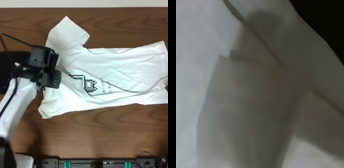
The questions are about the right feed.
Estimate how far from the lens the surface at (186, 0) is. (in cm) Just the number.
14.3
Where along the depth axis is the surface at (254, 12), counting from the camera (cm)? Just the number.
12.3
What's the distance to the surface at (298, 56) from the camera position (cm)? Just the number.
11.4
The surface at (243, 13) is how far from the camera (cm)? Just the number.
12.6
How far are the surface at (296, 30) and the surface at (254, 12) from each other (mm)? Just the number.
23
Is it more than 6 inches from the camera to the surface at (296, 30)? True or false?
false
